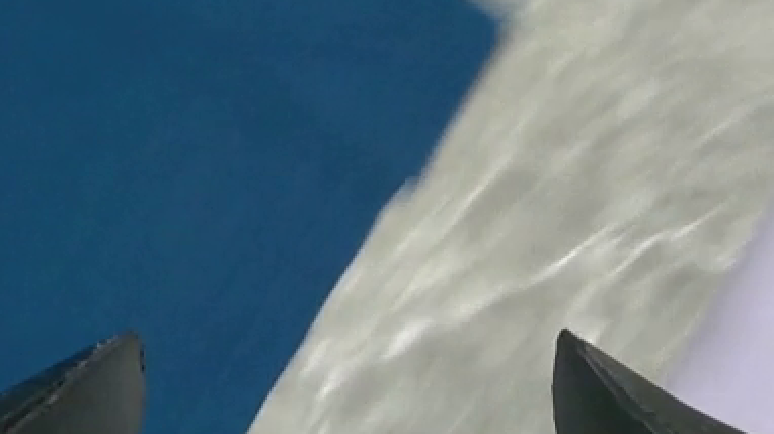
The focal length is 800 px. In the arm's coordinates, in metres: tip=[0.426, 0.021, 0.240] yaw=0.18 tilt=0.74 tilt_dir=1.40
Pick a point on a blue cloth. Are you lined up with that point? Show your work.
Blue cloth: at (61, 80)
Going straight down, the gripper lands at: (216, 201)
Gap right in the picture: about -0.063 m
Gap up in the picture: about 0.054 m
Picture right, in the arm's axes = (cos(yaw), sin(yaw)) = (cos(0.18), sin(0.18)) = (0.984, 0.179)
Picture up, in the arm's axes = (-sin(yaw), cos(yaw)) = (-0.179, 0.984)
Move = gap right * picture right + gap up * picture up = -0.063 * (0.984, 0.179) + 0.054 * (-0.179, 0.984) = (-0.072, 0.042) m
Goal = tip + move = (0.426, 0.021) + (-0.072, 0.042) = (0.354, 0.063) m
Distance to move = sqrt((-0.072)^2 + 0.042^2) = 0.083 m
Lined up (within 0.02 m)? 0.083 >= 0.02, so no
